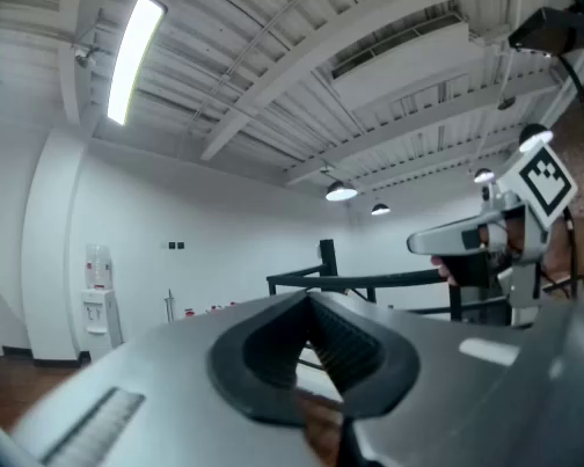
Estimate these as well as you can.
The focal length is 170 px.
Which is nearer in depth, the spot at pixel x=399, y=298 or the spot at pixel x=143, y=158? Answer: the spot at pixel x=143, y=158
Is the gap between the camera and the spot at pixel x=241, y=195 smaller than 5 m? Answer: yes
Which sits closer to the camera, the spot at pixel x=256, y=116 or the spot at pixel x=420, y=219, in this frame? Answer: the spot at pixel x=256, y=116
